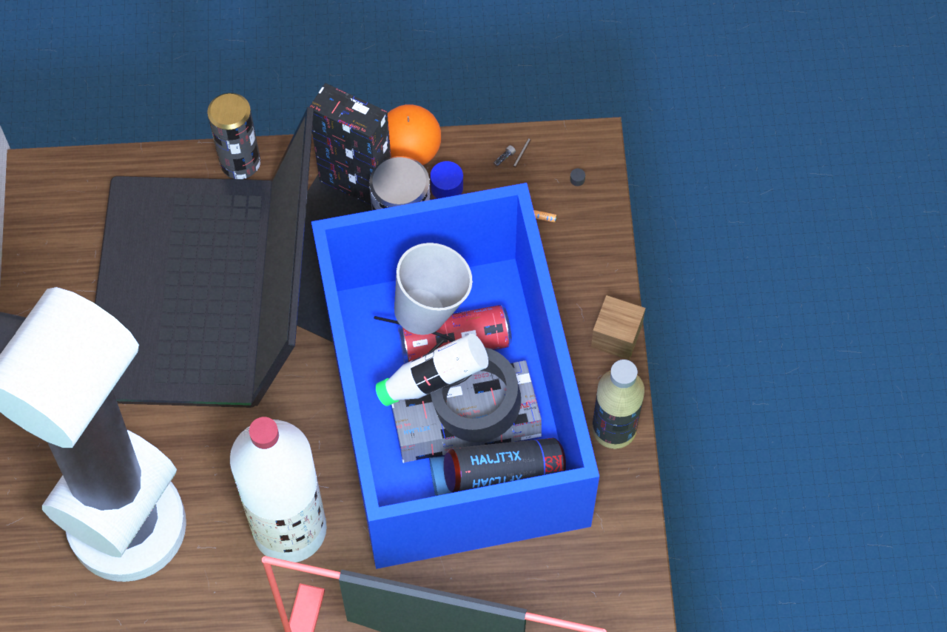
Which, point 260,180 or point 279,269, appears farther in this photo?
point 260,180

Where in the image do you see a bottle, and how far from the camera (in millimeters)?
[279, 489], 2056 millimeters

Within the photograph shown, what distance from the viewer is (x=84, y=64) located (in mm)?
3483

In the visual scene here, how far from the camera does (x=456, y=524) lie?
2180 mm

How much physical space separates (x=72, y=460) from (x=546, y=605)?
0.60m

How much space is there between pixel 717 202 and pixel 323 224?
1.25 m

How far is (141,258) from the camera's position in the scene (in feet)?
7.97

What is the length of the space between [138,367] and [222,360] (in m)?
0.10

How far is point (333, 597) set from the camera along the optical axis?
225.1 centimetres

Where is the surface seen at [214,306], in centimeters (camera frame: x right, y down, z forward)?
(-32.3, -1.2, 239.8)

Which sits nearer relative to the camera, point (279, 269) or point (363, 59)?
point (279, 269)

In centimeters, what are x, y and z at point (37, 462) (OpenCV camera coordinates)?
(-52.7, 17.7, 232.4)

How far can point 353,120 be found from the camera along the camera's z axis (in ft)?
7.59

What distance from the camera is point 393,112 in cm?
245.4

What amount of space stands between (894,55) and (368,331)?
1.50 metres

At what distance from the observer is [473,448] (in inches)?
86.42

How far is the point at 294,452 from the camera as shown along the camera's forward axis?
2.05m
